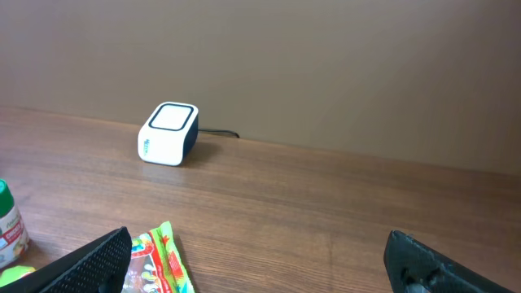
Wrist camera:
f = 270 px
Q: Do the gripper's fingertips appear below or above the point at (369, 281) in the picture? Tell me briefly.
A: In the picture, the gripper's fingertips are above the point at (369, 281).
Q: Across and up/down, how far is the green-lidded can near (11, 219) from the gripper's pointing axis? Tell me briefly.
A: You'd move 0.264 m left and 0.117 m down.
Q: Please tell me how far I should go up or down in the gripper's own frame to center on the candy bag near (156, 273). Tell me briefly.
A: It's 0.150 m down.
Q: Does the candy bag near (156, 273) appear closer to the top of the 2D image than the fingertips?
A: No.
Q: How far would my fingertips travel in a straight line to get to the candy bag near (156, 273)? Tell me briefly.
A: The candy bag near (156, 273) is 0.212 m away.
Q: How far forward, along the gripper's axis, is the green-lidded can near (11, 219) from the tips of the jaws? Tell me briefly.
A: Around 0.148 m forward.
